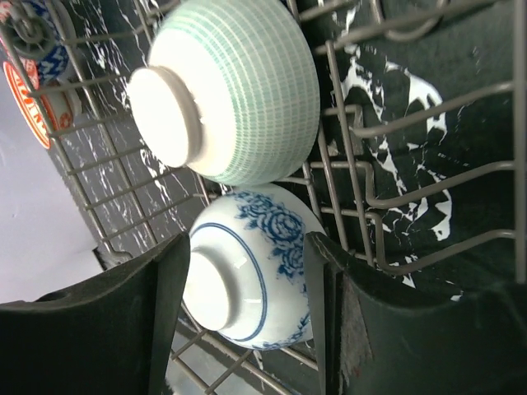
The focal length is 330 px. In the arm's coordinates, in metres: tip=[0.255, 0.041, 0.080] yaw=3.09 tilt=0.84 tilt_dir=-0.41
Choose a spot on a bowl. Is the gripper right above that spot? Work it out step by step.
Bowl: pixel (226, 95)
Going straight down, the gripper lands at: (329, 184)
Error right in the image ≈ -0.028 m
Error up in the image ≈ 0.056 m
Image right, in the arm's axes = (cos(yaw), sin(yaw)) = (cos(3.09), sin(3.09)) = (-0.999, 0.052)
Image up, in the arm's axes = (-sin(yaw), cos(yaw)) = (-0.052, -0.999)
Move = error right · image right + error up · image up = -0.028 · (-0.999, 0.052) + 0.056 · (-0.052, -0.999) = (0.025, -0.057) m
New position = tip + move = (0.255, 0.041) + (0.025, -0.057) = (0.280, -0.016) m
Distance to move = √(0.025² + (-0.057)²) = 0.062 m
Lined up (within 0.02 m)? 0.062 ≥ 0.02, so no
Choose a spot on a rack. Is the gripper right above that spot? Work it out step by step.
Rack: pixel (398, 30)
Going straight down, the gripper lands at: (329, 184)
Error right in the image ≈ 0.021 m
Error up in the image ≈ 0.082 m
Image right, in the arm's axes = (cos(yaw), sin(yaw)) = (cos(3.09), sin(3.09)) = (-0.999, 0.052)
Image up, in the arm's axes = (-sin(yaw), cos(yaw)) = (-0.052, -0.999)
Move = error right · image right + error up · image up = 0.021 · (-0.999, 0.052) + 0.082 · (-0.052, -0.999) = (-0.025, -0.081) m
New position = tip + move = (0.255, 0.041) + (-0.025, -0.081) = (0.230, -0.040) m
Distance to move = √((-0.025)² + (-0.081)²) = 0.085 m
Lined up (within 0.02 m)? 0.085 ≥ 0.02, so no
